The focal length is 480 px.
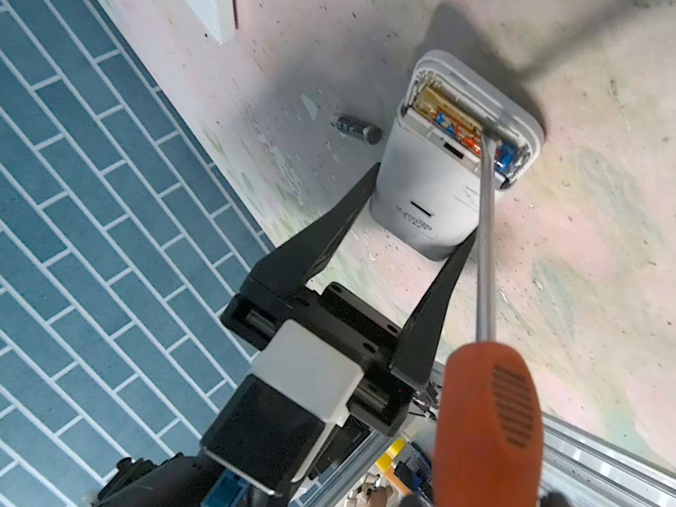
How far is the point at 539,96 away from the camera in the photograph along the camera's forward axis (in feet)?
0.52

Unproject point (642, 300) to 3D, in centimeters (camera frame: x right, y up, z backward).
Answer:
(12.3, -1.9, -17.1)

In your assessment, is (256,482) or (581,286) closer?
(256,482)

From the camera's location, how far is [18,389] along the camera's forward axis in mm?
805

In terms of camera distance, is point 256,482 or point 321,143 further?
point 321,143

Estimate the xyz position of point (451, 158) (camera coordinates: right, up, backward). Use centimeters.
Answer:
(4.7, 3.6, -19.2)

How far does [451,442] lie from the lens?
3.18 inches

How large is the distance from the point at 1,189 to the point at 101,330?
0.698ft

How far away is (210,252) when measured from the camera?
2.843 feet

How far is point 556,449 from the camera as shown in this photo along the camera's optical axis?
0.34 metres

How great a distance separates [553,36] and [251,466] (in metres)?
0.16

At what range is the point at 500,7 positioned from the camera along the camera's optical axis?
0.15 meters

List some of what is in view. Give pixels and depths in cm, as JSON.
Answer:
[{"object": "orange-handled screwdriver", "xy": [485, 432], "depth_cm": 7.8}]

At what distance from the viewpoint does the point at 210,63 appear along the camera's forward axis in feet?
1.60

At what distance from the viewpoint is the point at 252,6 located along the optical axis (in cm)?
32.7

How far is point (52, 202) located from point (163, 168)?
140 mm

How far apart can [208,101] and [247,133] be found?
82mm

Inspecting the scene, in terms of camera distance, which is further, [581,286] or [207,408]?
[207,408]
